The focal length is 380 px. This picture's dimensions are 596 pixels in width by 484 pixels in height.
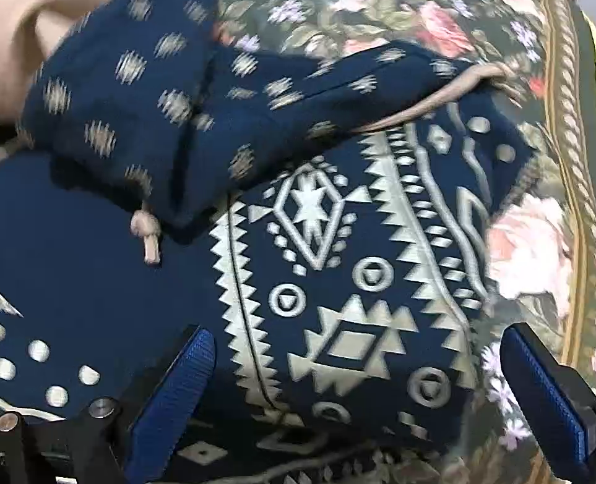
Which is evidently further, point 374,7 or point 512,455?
point 374,7

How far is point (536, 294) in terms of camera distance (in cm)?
14.3

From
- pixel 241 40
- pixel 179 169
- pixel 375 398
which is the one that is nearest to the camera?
pixel 375 398

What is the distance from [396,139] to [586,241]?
12.1cm

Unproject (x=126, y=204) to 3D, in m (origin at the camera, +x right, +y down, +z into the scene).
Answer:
(-0.073, -0.015, 0.150)

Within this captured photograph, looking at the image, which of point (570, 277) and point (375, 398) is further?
point (570, 277)

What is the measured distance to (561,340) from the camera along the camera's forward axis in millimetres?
133

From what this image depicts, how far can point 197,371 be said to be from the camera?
0.319ft

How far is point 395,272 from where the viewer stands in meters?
0.12

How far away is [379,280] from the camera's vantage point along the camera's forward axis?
0.12 metres

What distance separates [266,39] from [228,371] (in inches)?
7.14

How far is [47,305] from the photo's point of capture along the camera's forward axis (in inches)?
5.13

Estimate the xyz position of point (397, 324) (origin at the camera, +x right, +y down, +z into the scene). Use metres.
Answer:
(0.031, 0.027, 0.117)

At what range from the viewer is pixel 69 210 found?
148mm

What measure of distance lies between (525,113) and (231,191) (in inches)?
7.97

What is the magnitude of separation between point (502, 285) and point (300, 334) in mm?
91

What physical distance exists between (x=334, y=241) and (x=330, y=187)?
22 millimetres

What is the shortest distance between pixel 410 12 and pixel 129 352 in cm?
26.4

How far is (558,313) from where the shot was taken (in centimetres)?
13.9

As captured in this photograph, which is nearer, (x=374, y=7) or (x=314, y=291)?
(x=314, y=291)

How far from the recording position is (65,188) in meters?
0.15

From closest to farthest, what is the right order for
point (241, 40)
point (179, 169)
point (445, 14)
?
point (179, 169) < point (241, 40) < point (445, 14)

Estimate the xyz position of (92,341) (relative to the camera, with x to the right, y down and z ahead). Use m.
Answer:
(-0.079, 0.038, 0.126)
